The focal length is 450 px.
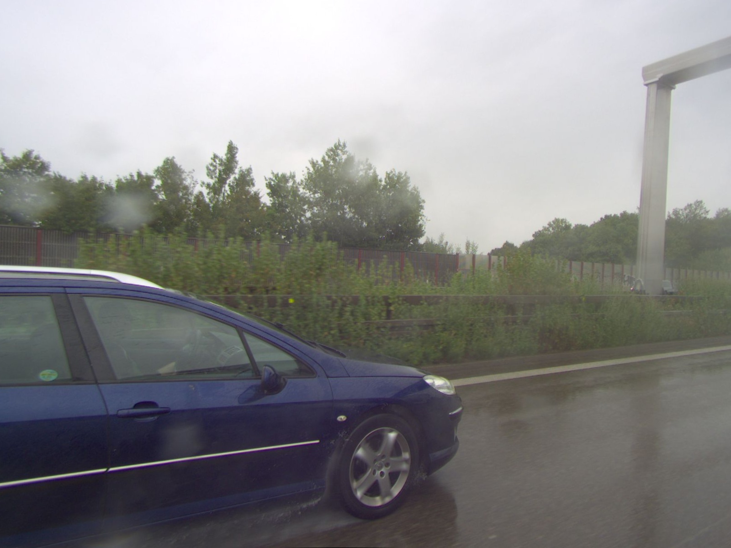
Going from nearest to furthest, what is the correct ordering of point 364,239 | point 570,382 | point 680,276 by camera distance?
point 570,382
point 680,276
point 364,239

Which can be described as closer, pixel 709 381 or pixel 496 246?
pixel 496 246

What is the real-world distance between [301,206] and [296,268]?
88.8 feet

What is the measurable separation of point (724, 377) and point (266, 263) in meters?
13.4

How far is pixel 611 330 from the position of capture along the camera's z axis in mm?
10940

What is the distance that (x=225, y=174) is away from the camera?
31.5 meters

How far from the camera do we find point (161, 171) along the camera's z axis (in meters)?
30.0

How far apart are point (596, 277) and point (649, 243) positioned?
3.41 metres

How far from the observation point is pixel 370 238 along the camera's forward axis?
36153 millimetres

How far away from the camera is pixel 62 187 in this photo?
22.1 metres

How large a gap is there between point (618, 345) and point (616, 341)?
1.63ft

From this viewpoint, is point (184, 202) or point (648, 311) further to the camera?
point (184, 202)

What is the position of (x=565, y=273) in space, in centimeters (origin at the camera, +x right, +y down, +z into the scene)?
(491, -2, 1133)

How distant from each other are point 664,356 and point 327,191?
2454 centimetres

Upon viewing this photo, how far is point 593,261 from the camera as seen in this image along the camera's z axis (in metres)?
13.6

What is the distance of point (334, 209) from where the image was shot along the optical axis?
31674 mm

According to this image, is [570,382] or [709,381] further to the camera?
[709,381]

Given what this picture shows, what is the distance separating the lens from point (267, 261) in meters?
6.81

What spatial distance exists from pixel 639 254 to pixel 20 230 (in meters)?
27.0

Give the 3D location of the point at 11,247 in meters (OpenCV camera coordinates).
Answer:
(-17.66, -1.27, 21.53)

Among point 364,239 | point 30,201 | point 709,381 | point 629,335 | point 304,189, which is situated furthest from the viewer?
point 304,189

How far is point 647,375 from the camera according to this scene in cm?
1193

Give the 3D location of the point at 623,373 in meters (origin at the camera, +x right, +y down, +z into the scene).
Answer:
(6.23, 2.32, 11.23)
